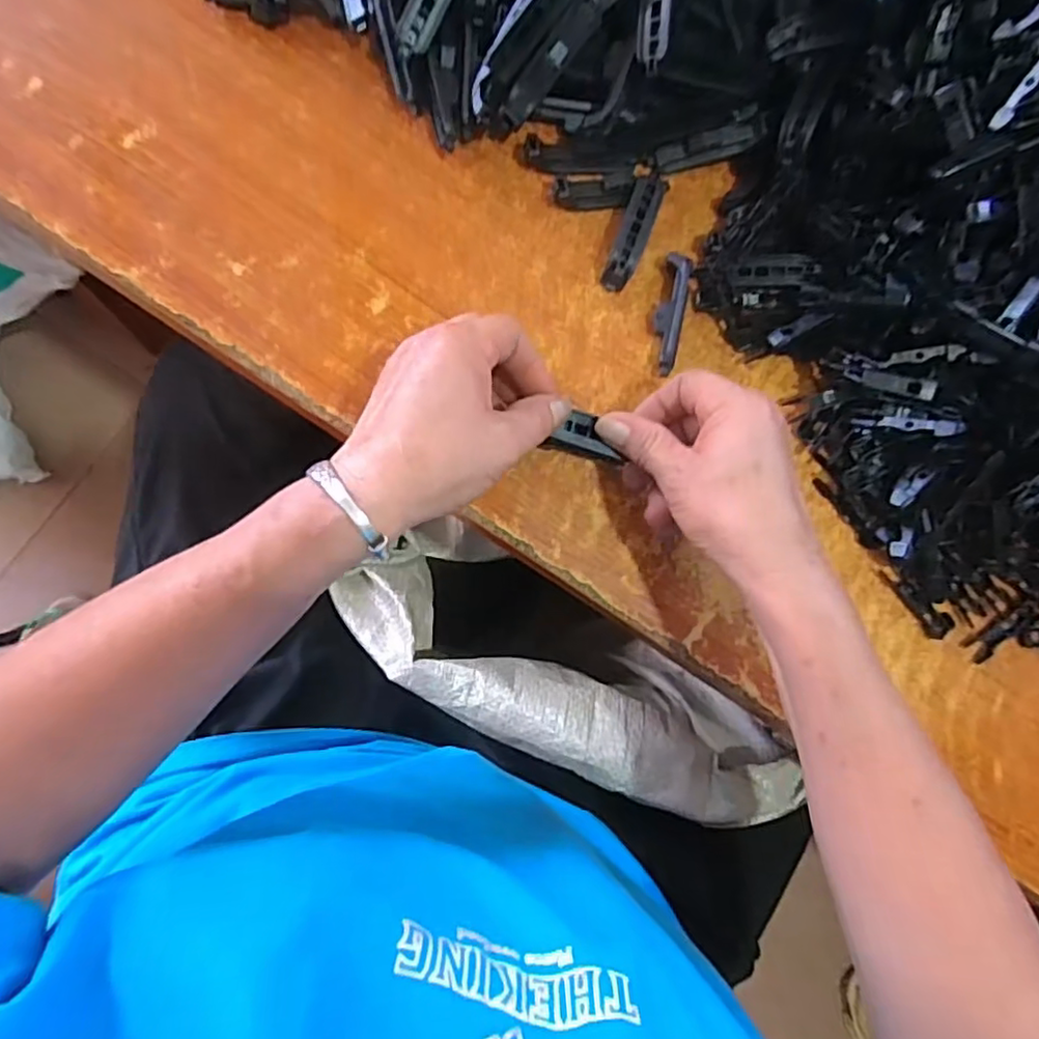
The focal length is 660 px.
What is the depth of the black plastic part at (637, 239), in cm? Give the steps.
Edge pixels: (655, 174), (610, 292)
Real size ≈ 7.6 cm
Size in the image = sqrt((655 - 610)^2 + (292 - 174)^2) = 126 px
Distance = focal length * real size / size in the image = 660 * 7.6 / 126 = 39.8 cm
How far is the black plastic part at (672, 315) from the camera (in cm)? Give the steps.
Edge pixels: (685, 256), (659, 375)
Real size ≈ 7.3 cm
Size in the image = sqrt((685 - 659)^2 + (375 - 256)^2) = 122 px
Distance = focal length * real size / size in the image = 660 * 7.3 / 122 = 39.5 cm
